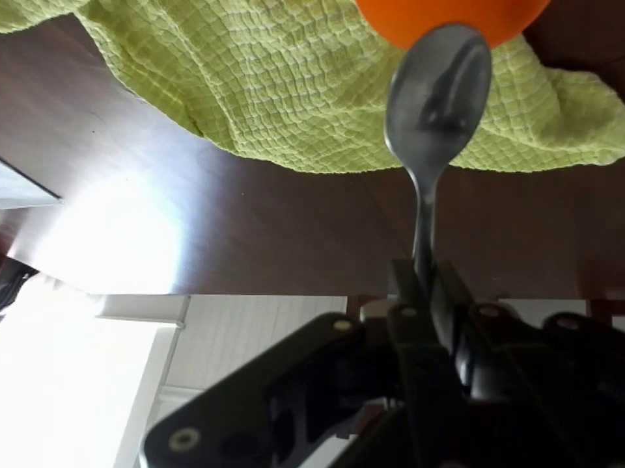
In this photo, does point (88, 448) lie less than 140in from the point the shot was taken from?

yes

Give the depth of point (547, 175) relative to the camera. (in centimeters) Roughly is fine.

41cm

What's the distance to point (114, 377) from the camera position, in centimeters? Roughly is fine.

168cm

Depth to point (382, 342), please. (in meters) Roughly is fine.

0.12m

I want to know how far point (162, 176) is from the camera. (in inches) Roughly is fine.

21in

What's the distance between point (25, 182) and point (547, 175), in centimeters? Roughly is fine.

58cm

